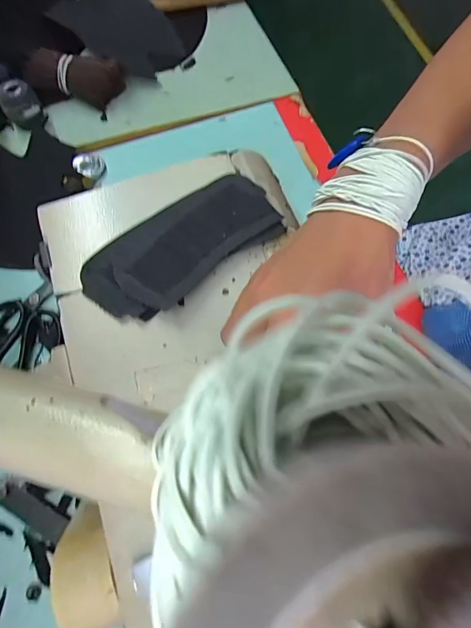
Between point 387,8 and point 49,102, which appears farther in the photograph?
point 387,8

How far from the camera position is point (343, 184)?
0.207 m

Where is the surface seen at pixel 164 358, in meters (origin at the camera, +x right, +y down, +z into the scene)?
(-0.053, 0.034, 0.272)

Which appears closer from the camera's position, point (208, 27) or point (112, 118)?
point (112, 118)

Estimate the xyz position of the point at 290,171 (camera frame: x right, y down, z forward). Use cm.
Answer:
(9.0, -23.3, 59.1)

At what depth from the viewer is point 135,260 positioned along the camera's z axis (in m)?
0.285

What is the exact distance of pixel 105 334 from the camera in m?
0.277

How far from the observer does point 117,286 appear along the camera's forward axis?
11.03 inches

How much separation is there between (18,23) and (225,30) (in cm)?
32.1

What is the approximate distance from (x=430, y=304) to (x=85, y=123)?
1.699ft

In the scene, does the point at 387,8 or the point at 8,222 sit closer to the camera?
the point at 8,222

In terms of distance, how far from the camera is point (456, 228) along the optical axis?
1.454 feet

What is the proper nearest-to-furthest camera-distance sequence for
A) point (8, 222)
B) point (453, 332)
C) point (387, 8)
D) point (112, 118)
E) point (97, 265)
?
point (97, 265) → point (453, 332) → point (8, 222) → point (112, 118) → point (387, 8)

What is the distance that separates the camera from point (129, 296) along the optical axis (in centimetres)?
27.6

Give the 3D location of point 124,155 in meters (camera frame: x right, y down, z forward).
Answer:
(-0.159, -0.226, 0.517)

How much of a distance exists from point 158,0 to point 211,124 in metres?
0.247

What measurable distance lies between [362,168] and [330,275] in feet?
0.223

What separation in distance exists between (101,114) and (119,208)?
0.307 meters

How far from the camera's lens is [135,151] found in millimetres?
522

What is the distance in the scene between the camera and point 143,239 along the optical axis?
294 millimetres

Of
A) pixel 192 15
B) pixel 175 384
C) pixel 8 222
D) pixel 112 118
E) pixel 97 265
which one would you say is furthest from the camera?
pixel 192 15

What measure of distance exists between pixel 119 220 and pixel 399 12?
2.411 m

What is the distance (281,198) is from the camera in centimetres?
32.9
